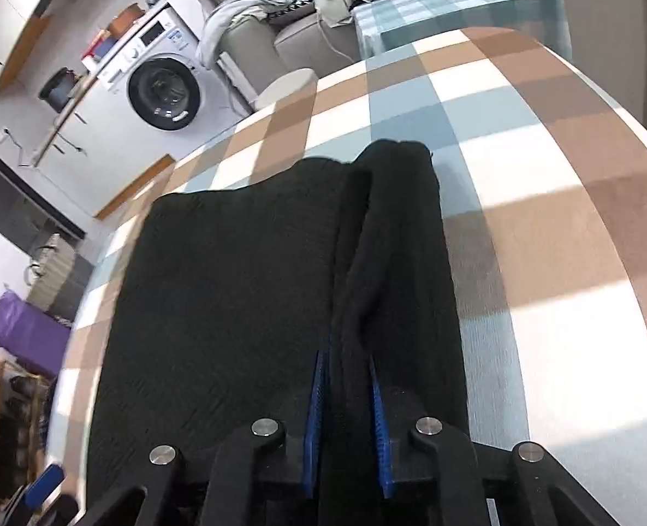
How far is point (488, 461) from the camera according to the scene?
0.07 m

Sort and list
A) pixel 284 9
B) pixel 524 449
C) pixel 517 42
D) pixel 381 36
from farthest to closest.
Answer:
pixel 284 9, pixel 381 36, pixel 517 42, pixel 524 449

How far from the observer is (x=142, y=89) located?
166.5 centimetres

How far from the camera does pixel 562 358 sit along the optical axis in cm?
11.2

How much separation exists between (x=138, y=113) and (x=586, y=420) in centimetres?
232.1

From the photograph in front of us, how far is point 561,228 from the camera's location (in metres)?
0.14

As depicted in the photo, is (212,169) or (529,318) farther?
(212,169)

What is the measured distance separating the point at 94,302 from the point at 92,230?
2730 millimetres

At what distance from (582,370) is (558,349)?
1.6 cm

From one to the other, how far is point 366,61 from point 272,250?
314 millimetres

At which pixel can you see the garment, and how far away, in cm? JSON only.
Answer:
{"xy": [230, 287], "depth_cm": 22.3}

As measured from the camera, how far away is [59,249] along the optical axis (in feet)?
3.97

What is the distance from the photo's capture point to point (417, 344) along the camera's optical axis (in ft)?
0.42

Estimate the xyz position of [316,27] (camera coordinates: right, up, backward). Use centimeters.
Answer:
(-4.6, 111.1, -128.8)

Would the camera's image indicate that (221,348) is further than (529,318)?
Yes

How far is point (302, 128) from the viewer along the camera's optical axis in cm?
34.0

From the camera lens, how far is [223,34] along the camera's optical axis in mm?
1308

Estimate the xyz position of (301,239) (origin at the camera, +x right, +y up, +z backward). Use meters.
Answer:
(-0.014, 0.015, -0.215)
